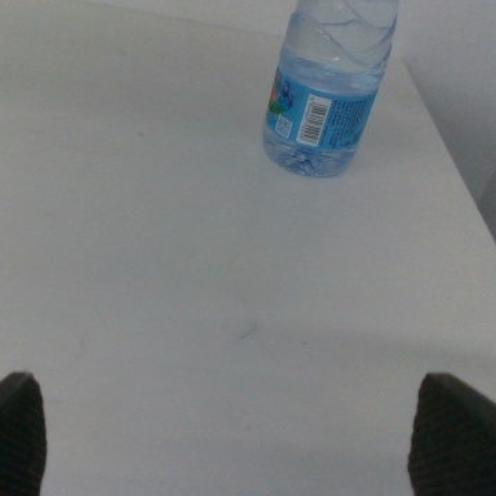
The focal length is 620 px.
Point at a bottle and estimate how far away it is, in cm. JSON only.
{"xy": [339, 36], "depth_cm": 37.4}
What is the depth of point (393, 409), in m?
0.27
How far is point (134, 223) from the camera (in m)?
0.35
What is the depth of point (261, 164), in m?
0.42
